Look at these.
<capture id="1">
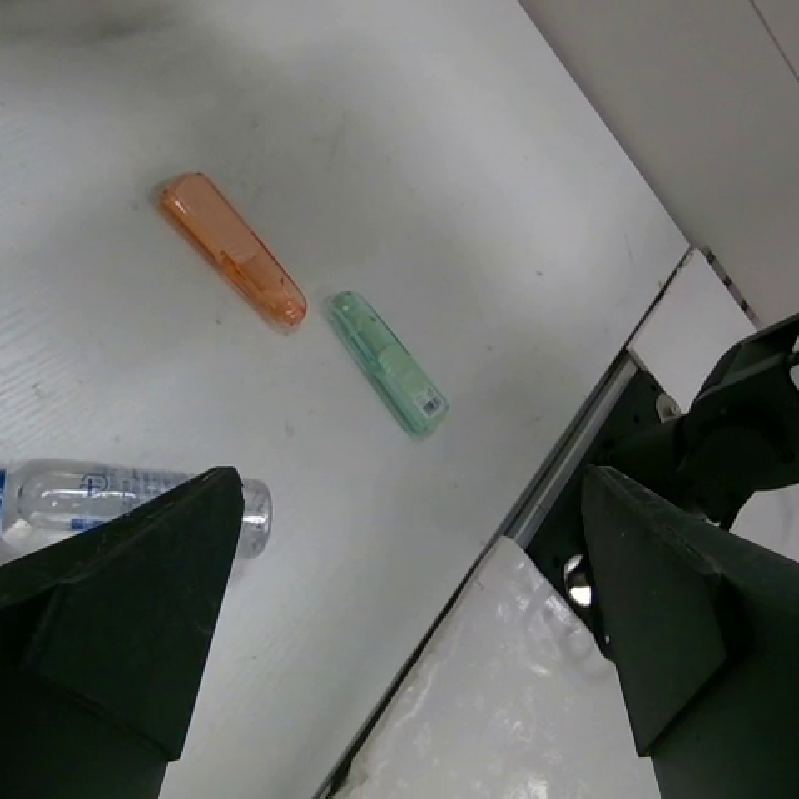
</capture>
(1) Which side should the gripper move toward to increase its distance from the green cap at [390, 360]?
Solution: right
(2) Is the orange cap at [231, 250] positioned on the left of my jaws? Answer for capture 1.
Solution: yes
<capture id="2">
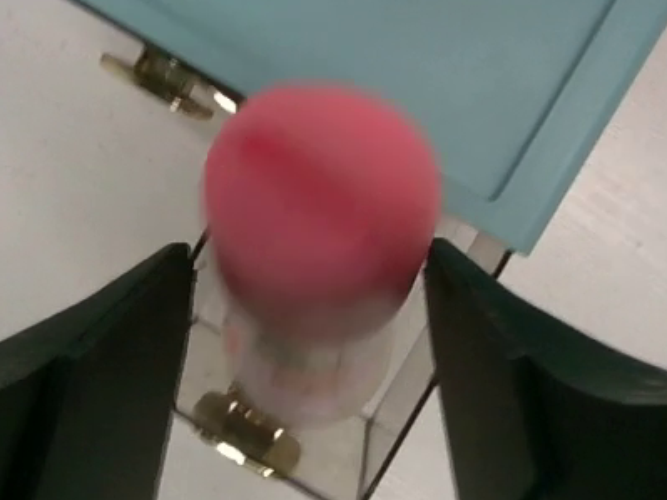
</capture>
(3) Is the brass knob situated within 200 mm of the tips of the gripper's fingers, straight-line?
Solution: yes
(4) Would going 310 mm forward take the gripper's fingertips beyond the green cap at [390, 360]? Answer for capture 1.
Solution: yes
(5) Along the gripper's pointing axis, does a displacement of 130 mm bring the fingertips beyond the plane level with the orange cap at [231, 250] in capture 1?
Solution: no
